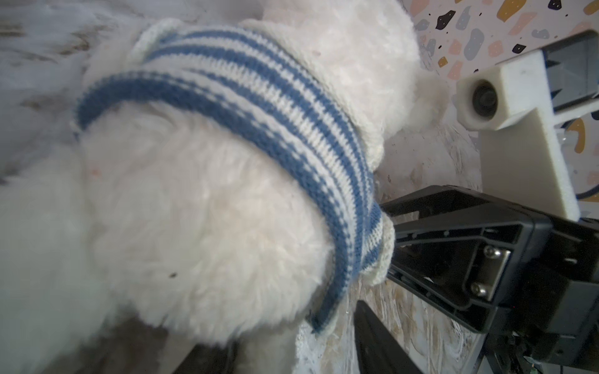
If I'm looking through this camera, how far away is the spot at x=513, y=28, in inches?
Around 18 inches.

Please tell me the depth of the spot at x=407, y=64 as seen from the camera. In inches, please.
It's roughly 4 inches from the lens.

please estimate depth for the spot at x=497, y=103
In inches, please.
5 inches from the camera.

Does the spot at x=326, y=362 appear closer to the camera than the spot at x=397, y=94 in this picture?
no

